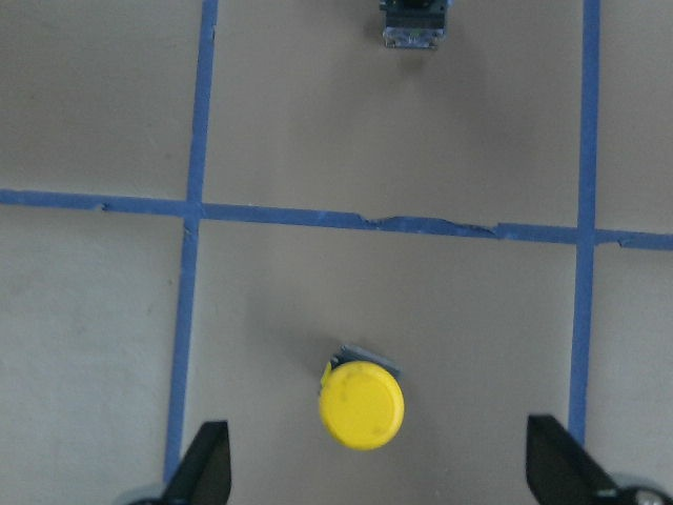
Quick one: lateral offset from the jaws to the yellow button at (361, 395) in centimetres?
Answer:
Best guess: 0.2 cm to the left.
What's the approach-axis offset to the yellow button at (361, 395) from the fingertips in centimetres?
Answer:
Close to 5.9 cm.
